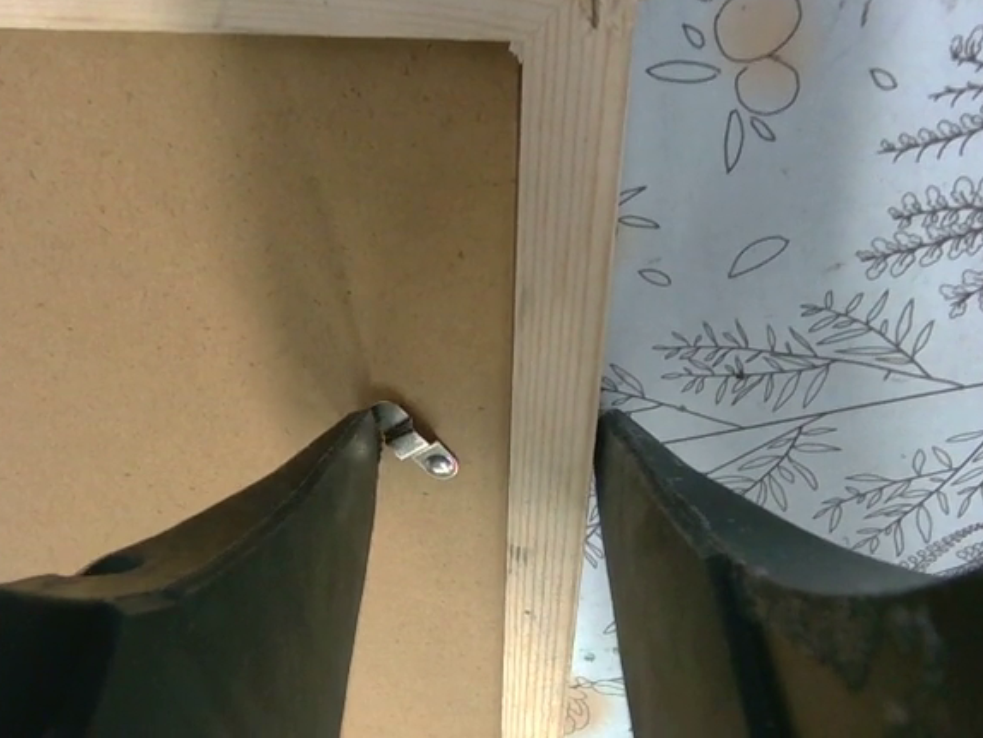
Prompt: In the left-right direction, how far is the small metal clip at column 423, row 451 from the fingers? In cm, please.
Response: 1.3 centimeters to the left, more or less.

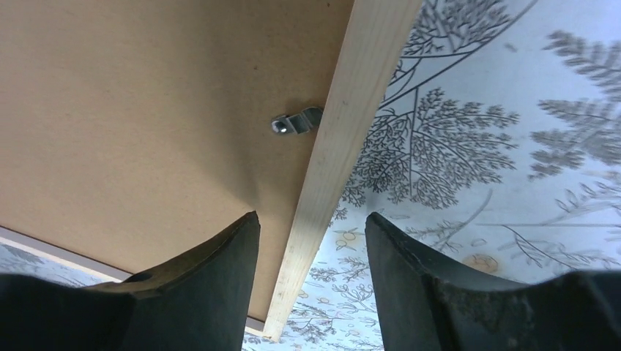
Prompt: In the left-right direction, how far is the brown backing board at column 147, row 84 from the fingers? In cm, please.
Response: 6.4 centimeters to the left, more or less.

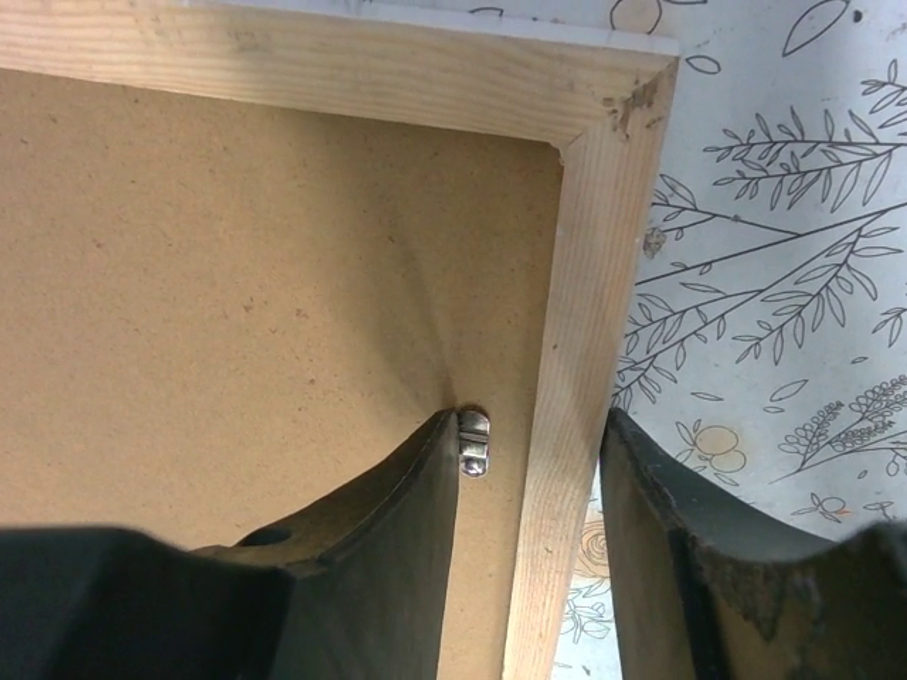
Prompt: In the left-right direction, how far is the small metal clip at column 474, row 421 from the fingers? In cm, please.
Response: 1.4 centimeters to the left, more or less.

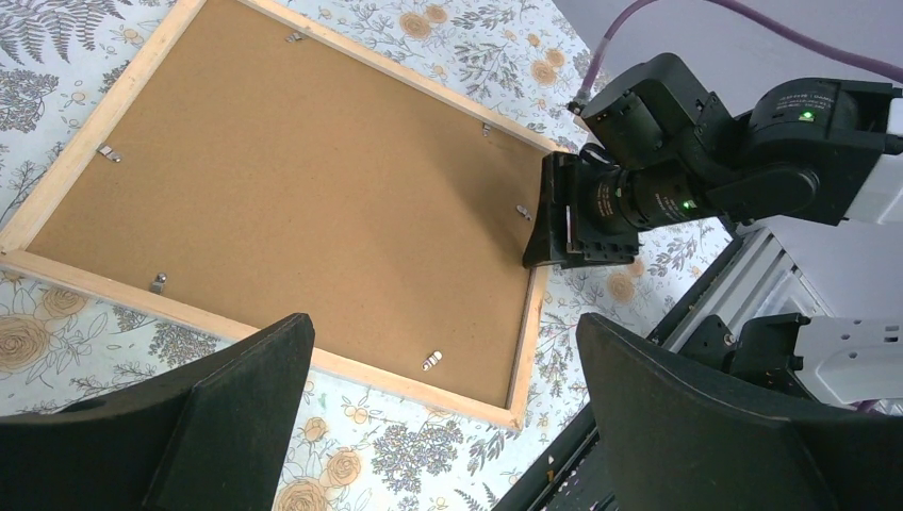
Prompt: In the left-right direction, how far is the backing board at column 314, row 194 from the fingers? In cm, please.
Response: 13.2 centimeters to the left, more or less.

